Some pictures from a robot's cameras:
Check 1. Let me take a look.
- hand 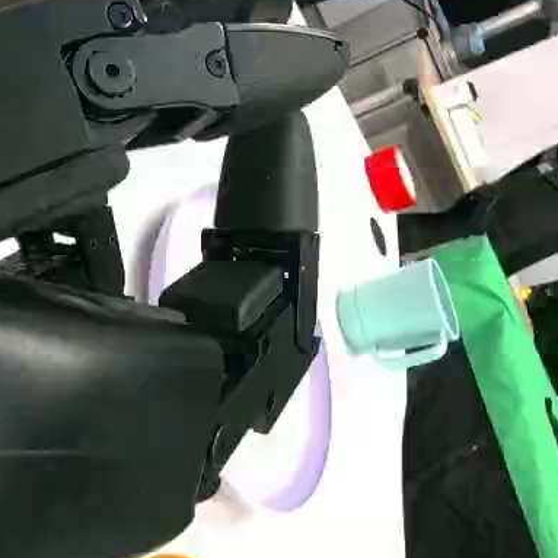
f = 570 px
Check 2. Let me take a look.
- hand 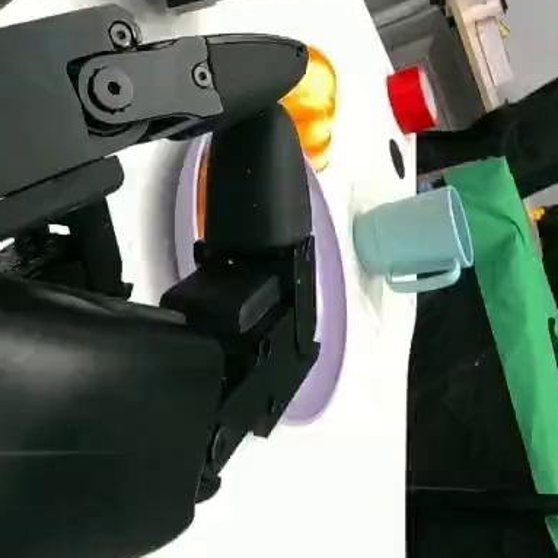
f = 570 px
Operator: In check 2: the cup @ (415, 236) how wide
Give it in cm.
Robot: 11.4 cm
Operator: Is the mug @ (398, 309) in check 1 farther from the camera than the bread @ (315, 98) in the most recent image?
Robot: yep
